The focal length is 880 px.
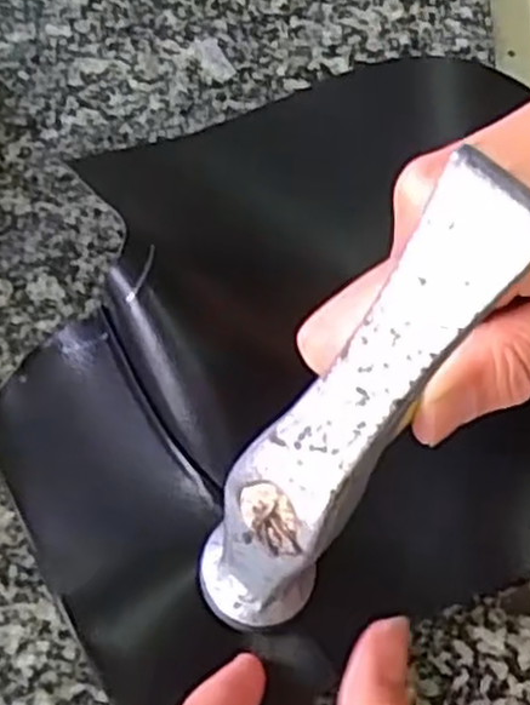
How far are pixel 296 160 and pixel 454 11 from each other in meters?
0.093

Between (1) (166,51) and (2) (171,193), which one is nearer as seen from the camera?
(2) (171,193)

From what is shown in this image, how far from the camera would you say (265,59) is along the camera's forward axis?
310 millimetres

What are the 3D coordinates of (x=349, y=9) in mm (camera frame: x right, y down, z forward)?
(32, -129, 316)

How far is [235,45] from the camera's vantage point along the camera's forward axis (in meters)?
0.313

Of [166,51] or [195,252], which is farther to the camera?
[166,51]

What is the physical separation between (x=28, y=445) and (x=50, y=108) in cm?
12.4

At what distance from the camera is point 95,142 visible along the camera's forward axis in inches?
11.93

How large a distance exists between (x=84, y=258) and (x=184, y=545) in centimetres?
9.9

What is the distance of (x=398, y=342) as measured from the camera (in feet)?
0.515

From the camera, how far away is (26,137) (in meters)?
0.306

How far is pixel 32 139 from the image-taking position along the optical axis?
0.305 meters

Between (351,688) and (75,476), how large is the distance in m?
0.092

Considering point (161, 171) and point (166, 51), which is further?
point (166, 51)

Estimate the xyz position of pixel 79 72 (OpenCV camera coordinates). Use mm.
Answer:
(-68, -103, 314)

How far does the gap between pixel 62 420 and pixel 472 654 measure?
0.129m

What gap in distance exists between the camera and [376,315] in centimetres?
15.9

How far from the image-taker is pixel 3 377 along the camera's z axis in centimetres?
27.4

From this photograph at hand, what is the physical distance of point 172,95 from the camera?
30.7 cm

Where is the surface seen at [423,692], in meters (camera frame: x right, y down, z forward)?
(0.041, 0.086, 0.235)
